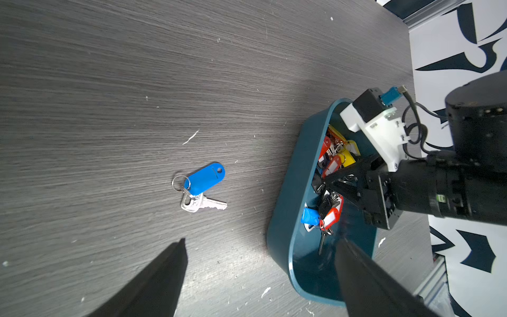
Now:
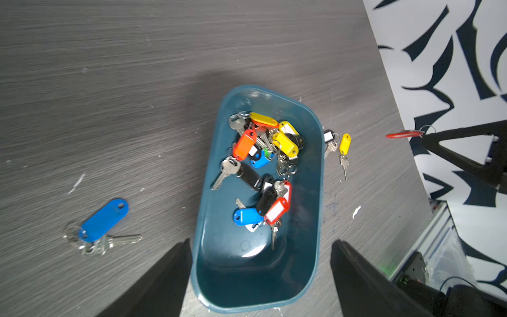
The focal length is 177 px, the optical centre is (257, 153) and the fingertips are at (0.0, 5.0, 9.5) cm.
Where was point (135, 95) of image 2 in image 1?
[248, 76]
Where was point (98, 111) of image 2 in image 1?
[220, 79]
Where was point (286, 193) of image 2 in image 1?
[338, 205]
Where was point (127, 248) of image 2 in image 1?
[214, 213]
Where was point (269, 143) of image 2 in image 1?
[334, 154]
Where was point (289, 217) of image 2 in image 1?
[337, 228]
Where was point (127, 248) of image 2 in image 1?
[214, 212]
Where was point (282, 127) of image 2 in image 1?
[348, 145]
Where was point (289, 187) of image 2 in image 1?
[341, 200]
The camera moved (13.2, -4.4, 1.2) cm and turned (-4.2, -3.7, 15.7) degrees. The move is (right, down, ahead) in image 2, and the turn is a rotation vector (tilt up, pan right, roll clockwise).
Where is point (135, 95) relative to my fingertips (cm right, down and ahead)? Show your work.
Same point in image 1: (248, 76)
Lens distortion: small
Corrected for the turn = (248, 76) rotated by (4.2, 3.7, -15.7) degrees = (236, 65)
Disparity in x = 236 - 135 = 101 px
Pixels from centre = 236 - 257 = -21 px
Depth = (focal length * move right - pixels from centre * move ahead) / disparity = (177 * 13.2 - (-21) * 1.2) / 101 = (2336.4 - (-25.2)) / 101 = 2361.6 / 101 = 23.4 cm
Right of the camera ~ -16.1 cm
Down from the camera ~ -7.2 cm
Offset = (right, down, depth) - fingertips = (-16.1, -7.2, 23.4) - (0.0, 5.0, 9.5) = (-16.1, -12.2, 13.9) cm
Between the fingers? no
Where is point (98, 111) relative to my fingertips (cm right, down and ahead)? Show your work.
Same point in image 1: (220, 79)
Lens distortion: small
Corrected for the turn = (220, 79) rotated by (4.2, 3.7, -15.7) degrees = (210, 76)
Disparity in x = 210 - 98 = 112 px
Pixels from centre = 210 - 257 = -47 px
Depth = (focal length * move right - pixels from centre * move ahead) / disparity = (177 * 13.2 - (-47) * 1.2) / 112 = (2336.4 - (-56.4)) / 112 = 2392.8 / 112 = 21.4 cm
Right of the camera ~ -19.2 cm
Down from the camera ~ -4.8 cm
Offset = (right, down, depth) - fingertips = (-19.2, -4.8, 21.4) - (0.0, 5.0, 9.5) = (-19.2, -9.8, 11.9) cm
Between the fingers? no
